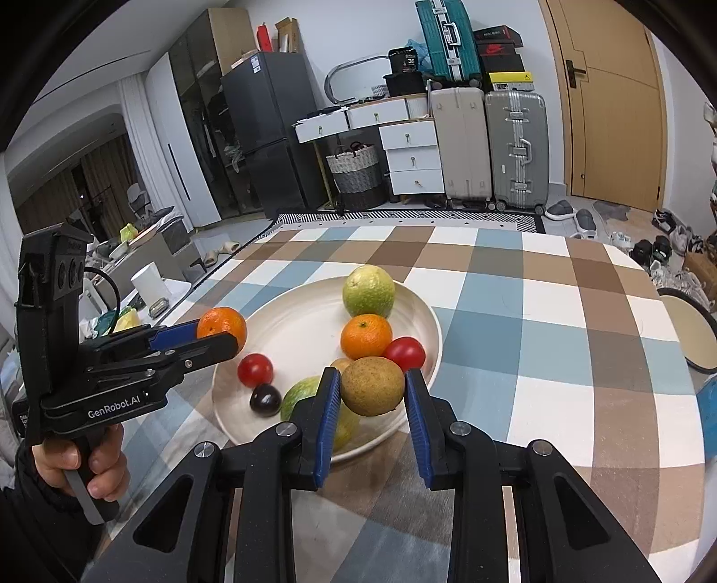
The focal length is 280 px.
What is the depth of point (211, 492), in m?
0.049
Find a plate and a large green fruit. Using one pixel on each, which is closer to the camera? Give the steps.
Plate: pixel (297, 328), depth ~ 27.5 cm
Large green fruit: pixel (369, 288), depth ~ 22.8 cm
Depths: 22.8 < 27.5
Closer to the camera: large green fruit
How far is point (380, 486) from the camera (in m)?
0.146
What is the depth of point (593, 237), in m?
1.032
